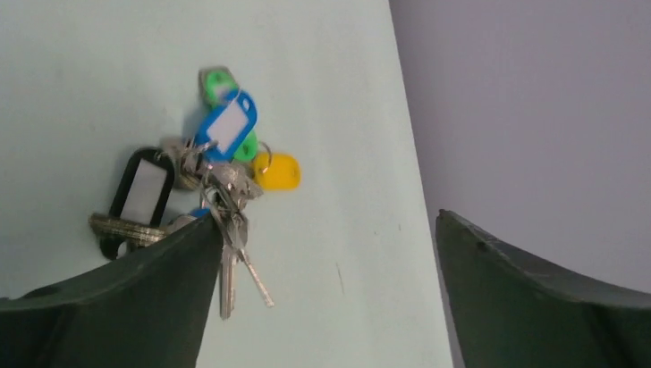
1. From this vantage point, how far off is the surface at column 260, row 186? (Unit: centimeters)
Close to 21.6 cm.
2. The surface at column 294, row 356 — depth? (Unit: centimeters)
It's about 23.2 cm away.
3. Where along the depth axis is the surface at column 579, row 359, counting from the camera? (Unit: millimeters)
The surface at column 579, row 359 sits about 63 mm away.
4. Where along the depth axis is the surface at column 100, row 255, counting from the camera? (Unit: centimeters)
14.0 cm or so.
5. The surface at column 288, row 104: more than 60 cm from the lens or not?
No
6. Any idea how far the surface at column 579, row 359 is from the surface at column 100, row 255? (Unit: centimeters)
Around 14.5 cm.
